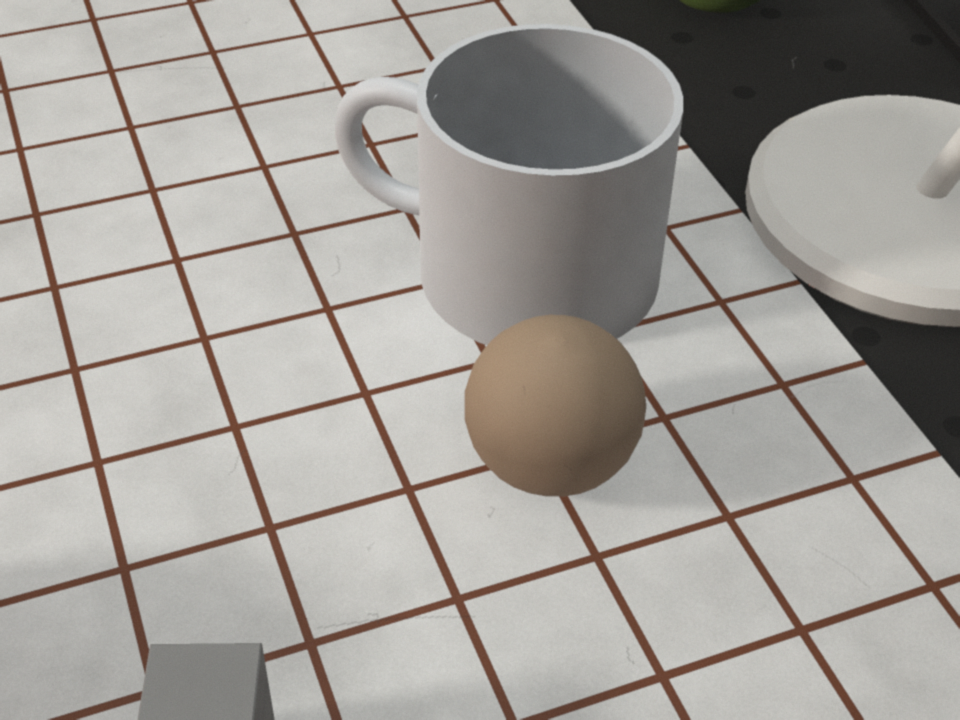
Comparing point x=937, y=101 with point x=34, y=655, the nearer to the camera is point x=34, y=655.
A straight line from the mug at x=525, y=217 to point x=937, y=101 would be two hundred twenty-four millimetres long.
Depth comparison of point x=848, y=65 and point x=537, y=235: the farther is point x=848, y=65.
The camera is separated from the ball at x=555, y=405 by four hundred nine millimetres.
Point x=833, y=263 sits five hundred seven millimetres from the camera.
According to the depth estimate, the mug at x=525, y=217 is four hundred fifty-two millimetres from the camera.
